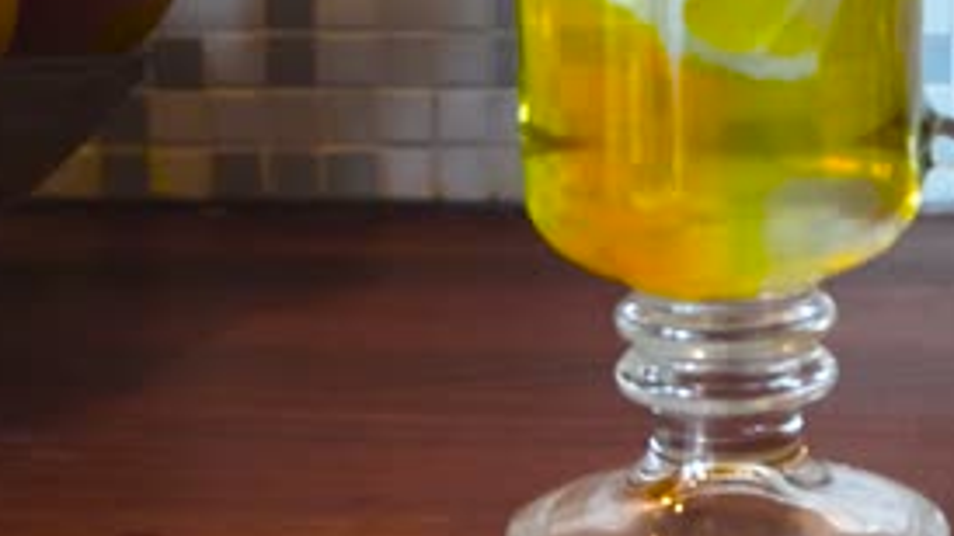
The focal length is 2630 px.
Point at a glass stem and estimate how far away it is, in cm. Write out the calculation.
Pixel: (725, 381)
Opposite edges: (621, 391), (833, 370)
Size in the image = √((833 − 621)² + (391 − 370)²) = 213 px
Physical size ≈ 3.3 cm
Distance = focal length × physical size / size in the image = 2630 × 3.3 / 213 = 40.7 cm
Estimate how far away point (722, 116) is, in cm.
38.8
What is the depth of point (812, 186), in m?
0.392
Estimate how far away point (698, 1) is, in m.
0.388
